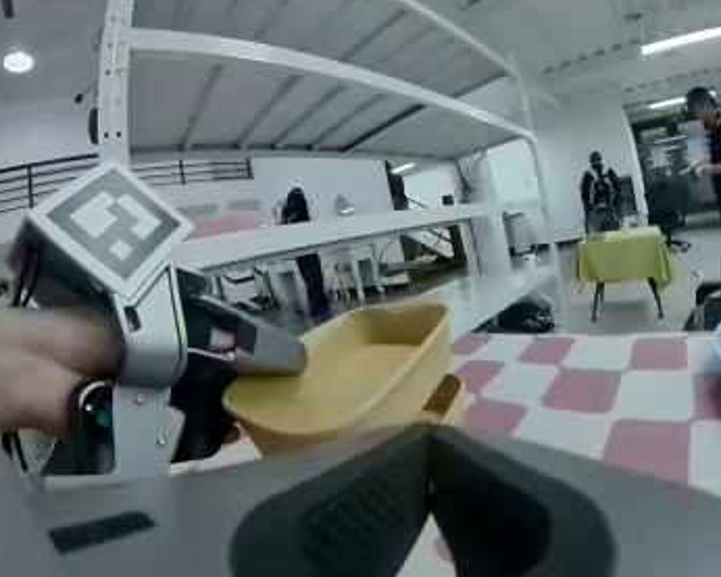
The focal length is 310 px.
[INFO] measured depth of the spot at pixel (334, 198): 4.28 m
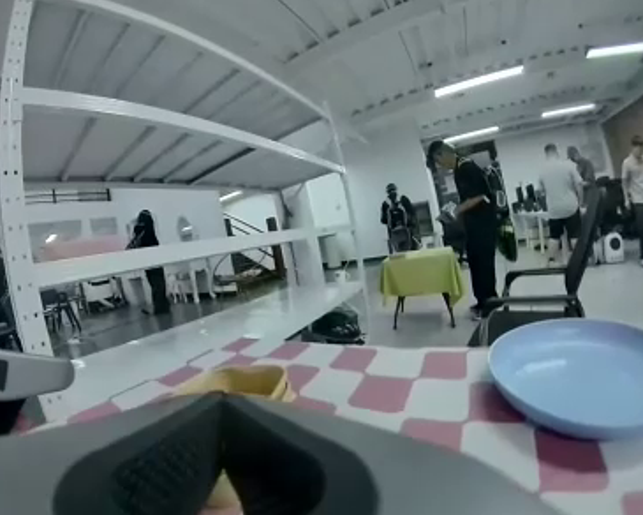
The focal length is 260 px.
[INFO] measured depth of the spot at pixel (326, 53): 2.42 m
